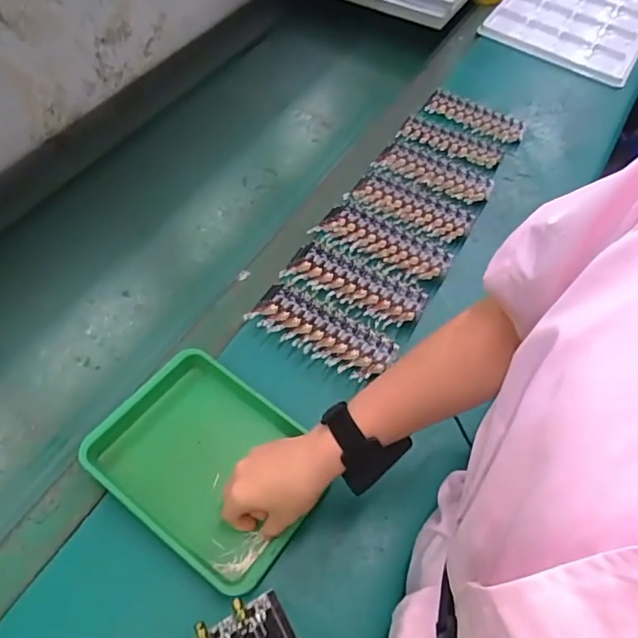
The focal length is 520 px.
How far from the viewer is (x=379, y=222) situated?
71.5 centimetres

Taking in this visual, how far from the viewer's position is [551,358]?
25.2 cm

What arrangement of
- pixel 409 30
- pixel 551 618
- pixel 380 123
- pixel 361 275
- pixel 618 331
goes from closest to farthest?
pixel 551 618 → pixel 618 331 → pixel 361 275 → pixel 380 123 → pixel 409 30

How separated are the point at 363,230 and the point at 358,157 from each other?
0.16 metres

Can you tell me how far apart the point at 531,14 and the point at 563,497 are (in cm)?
110.0

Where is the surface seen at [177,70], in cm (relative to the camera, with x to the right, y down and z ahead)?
(-24.7, -43.2, 91.2)

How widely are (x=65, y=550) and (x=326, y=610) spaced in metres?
0.25

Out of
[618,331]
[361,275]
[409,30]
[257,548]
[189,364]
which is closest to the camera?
[618,331]

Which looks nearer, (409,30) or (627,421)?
(627,421)

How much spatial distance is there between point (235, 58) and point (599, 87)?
2.143 ft

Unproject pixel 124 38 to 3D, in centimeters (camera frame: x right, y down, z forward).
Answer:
(-33.1, -47.9, 89.4)

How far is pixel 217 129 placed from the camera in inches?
36.67

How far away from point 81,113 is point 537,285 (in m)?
0.83

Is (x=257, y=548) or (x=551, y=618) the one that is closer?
(x=551, y=618)

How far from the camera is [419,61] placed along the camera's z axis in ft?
3.31

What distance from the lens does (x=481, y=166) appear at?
809mm

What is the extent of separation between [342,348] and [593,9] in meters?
0.97

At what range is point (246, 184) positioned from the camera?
798 millimetres

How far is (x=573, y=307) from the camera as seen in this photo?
0.858 ft

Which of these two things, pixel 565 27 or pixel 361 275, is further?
pixel 565 27

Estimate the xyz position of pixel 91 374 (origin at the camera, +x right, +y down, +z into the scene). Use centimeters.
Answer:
(-26.1, 6.4, 60.1)

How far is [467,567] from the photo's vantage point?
0.31 metres

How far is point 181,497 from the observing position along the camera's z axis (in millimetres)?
518
